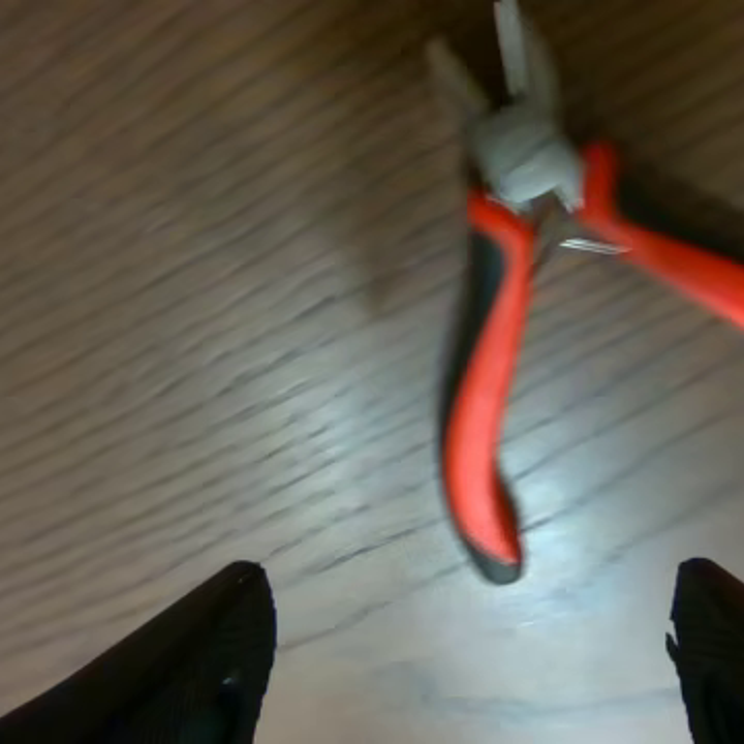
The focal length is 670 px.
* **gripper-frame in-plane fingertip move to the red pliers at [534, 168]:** right: 0.5 inches, up: 2.2 inches
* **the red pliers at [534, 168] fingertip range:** 2.7 inches
